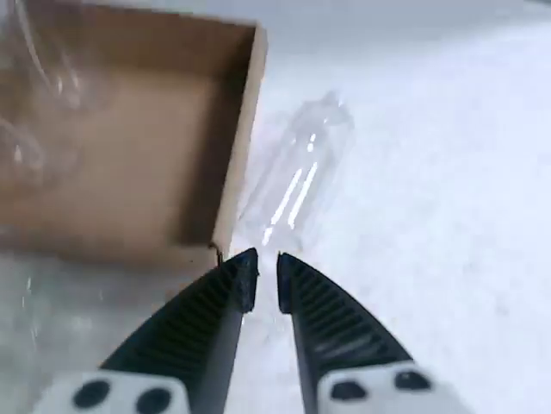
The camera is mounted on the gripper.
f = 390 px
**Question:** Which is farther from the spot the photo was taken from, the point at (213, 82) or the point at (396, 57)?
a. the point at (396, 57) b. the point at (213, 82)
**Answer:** a

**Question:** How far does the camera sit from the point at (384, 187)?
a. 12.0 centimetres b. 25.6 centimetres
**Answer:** b

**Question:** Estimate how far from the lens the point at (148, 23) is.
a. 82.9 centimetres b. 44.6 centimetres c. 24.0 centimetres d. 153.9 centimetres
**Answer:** c

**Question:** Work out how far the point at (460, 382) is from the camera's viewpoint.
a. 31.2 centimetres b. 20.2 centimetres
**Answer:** b

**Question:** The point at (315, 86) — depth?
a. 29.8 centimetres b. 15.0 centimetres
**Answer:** a

